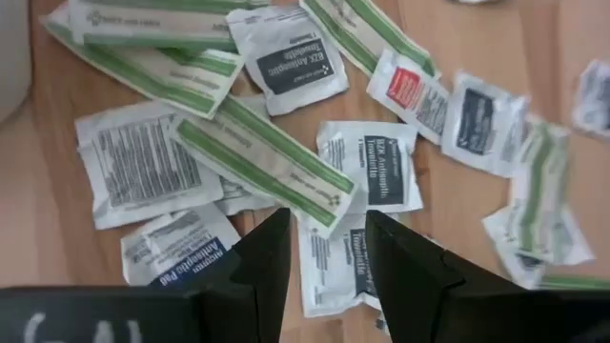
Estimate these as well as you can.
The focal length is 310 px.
Operator: If the arm on the image's left takes whichever of the two is further left, which does it take, the green-and-white strip seen at (365, 32) or the green-striped strip seen at (244, 168)?
Robot: the green-striped strip
Operator: Which side of the green-striped strip seen at (244, 168), left or right, should a spoon go if it must sit between the green-striped strip seen at (244, 168) and the green-and-white strip seen at (365, 32) in the picture?
Robot: right
Operator: Suppose a haze effect is added that grows stronger toward the bottom of the picture; which of the green-and-white strip seen at (365, 32) or the green-striped strip seen at (244, 168) looks hazier?
Robot: the green-striped strip
